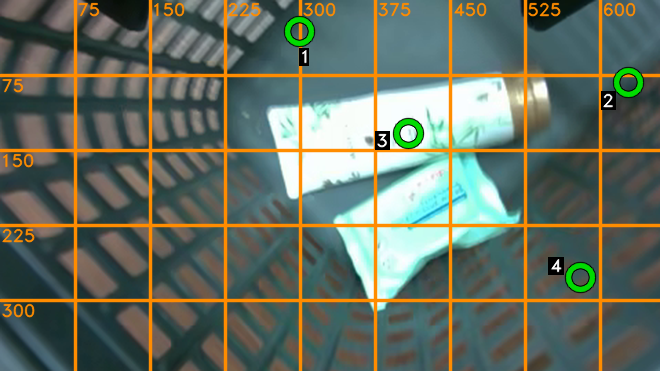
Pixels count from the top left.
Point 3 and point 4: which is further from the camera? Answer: It's point 3.
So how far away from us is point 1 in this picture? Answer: Close to 14.4 inches.
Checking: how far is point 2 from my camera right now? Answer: About 12.9 inches.
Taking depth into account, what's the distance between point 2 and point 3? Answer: Roughly 6.8 inches in a straight line.
